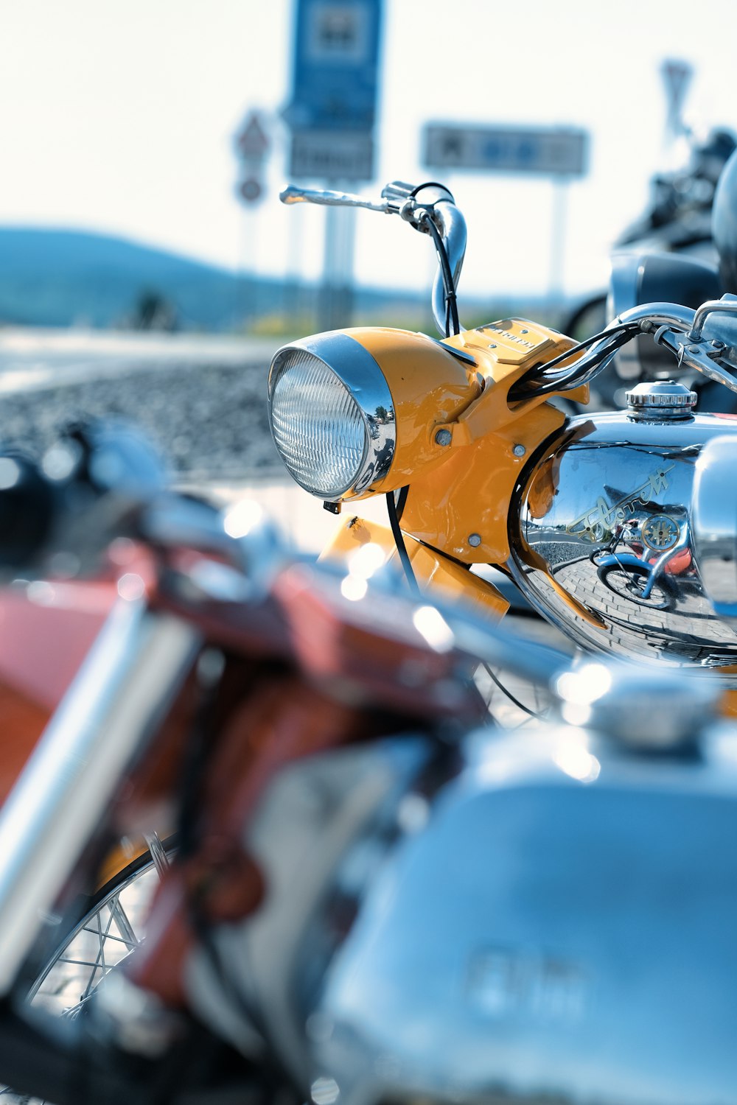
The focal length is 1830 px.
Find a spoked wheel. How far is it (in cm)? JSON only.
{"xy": [101, 936], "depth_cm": 180.8}
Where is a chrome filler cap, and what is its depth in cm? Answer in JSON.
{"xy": [661, 401], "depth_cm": 191.9}
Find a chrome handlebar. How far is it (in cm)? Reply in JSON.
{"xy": [411, 214], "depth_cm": 216.1}
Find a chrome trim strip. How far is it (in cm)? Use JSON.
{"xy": [362, 393], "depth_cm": 177.0}
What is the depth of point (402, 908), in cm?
115.9
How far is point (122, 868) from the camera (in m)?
1.743
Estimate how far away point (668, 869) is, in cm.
115.2
